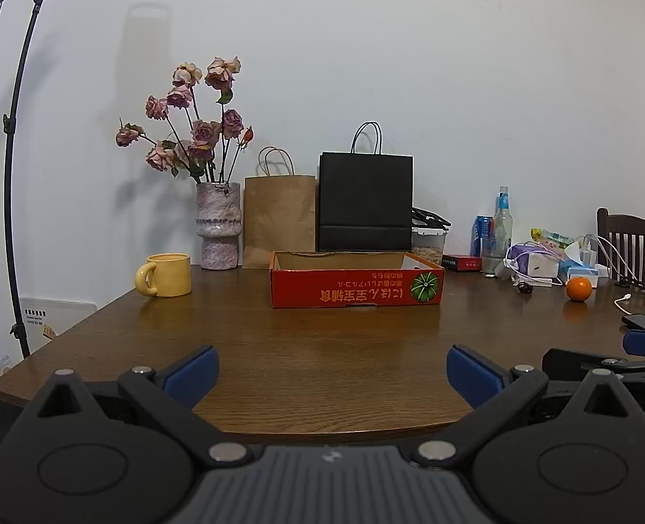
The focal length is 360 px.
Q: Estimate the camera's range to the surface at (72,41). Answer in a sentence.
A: The surface at (72,41) has a depth from the camera of 35.5 inches.
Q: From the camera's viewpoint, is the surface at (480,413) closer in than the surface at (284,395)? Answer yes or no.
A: yes
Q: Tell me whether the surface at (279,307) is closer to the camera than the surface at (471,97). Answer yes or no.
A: yes
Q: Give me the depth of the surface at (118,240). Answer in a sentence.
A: Seen from the camera, the surface at (118,240) lies at a depth of 41.0 inches.
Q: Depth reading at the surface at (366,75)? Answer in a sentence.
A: The estimated depth of the surface at (366,75) from the camera is 38.9 inches.
